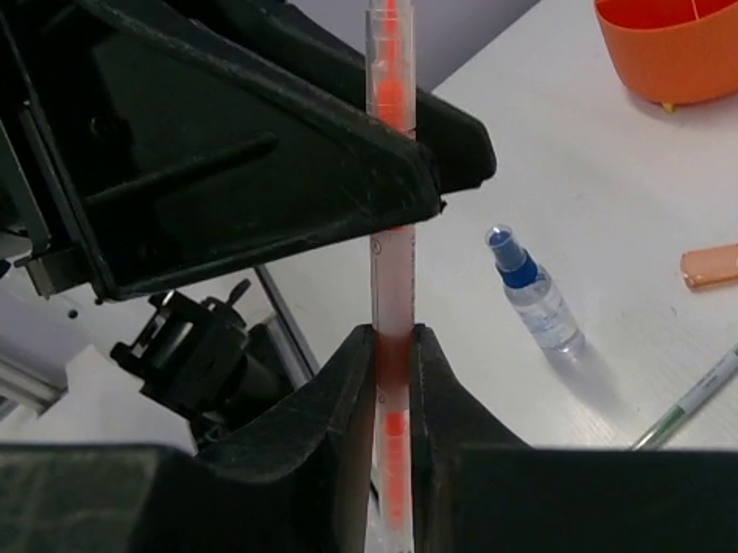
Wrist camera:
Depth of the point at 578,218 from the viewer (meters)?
Somewhere near 0.500 m.
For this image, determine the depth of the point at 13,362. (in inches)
Estimated at 29.3 in.
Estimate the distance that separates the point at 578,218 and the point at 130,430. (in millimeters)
About 492 mm apart.
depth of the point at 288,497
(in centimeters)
That's 6.2 cm.
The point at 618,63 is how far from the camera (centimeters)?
It's 50.8 cm away.
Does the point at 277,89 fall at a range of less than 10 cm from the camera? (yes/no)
No
